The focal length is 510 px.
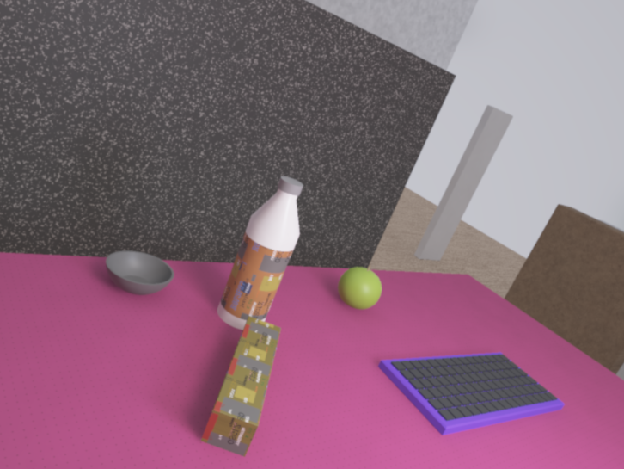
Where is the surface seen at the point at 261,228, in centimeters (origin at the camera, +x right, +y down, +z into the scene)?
(-6.2, -0.7, 63.0)

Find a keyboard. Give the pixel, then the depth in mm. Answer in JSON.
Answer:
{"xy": [468, 390], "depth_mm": 719}

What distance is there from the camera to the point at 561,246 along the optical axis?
6.722ft

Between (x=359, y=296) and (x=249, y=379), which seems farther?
(x=359, y=296)

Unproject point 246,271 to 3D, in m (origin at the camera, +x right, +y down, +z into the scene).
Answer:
(-0.084, 0.047, 0.649)

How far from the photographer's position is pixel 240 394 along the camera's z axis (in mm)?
491

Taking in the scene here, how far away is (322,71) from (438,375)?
728mm

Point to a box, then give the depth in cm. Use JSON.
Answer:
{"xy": [243, 389], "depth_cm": 50.0}

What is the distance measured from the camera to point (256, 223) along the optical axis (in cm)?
63.5

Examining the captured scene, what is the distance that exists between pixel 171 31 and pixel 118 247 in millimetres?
448

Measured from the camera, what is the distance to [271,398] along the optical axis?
1.855 feet

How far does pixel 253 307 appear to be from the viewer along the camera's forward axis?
2.177 ft

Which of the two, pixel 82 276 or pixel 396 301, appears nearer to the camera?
pixel 82 276

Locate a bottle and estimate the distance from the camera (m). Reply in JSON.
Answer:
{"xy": [262, 257], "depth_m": 0.639}

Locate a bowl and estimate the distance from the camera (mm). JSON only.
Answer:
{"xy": [138, 272], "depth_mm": 693}

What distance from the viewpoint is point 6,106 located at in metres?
0.83

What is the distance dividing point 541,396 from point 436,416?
25.6 cm

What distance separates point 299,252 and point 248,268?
0.75 meters

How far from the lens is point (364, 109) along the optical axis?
128.1 cm

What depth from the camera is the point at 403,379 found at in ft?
2.24
